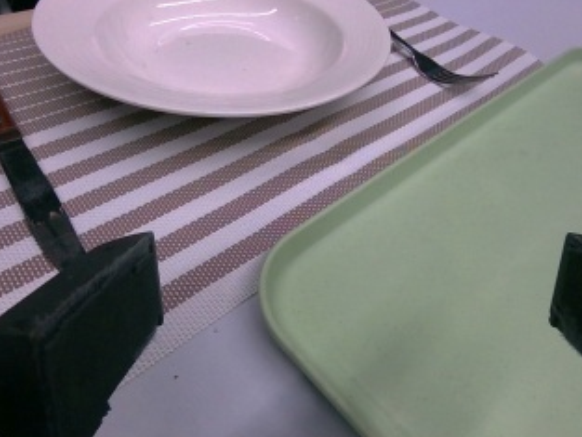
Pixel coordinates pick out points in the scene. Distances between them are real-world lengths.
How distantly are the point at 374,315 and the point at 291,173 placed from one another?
0.294ft

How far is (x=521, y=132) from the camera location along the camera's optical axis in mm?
255

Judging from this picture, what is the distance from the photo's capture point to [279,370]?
0.15 m

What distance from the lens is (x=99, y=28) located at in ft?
0.82

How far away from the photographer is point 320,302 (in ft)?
0.55

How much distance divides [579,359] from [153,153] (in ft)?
0.73

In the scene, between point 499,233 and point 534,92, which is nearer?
point 499,233

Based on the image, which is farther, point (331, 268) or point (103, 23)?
point (103, 23)

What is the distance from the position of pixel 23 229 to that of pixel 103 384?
0.15 meters

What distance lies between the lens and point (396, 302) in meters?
0.17

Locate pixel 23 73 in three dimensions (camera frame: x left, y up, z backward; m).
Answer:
(0.162, 0.088, -0.257)

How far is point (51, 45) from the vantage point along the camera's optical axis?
0.22m

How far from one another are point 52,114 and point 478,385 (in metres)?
0.25

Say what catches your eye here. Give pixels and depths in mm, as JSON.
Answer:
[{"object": "knife", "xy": [10, 144], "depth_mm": 212}]

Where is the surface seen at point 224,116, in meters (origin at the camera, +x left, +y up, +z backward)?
(0.030, 0.047, -0.189)

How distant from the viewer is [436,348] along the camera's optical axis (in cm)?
15.7

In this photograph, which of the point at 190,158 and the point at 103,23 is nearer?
the point at 190,158

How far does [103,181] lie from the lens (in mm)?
205
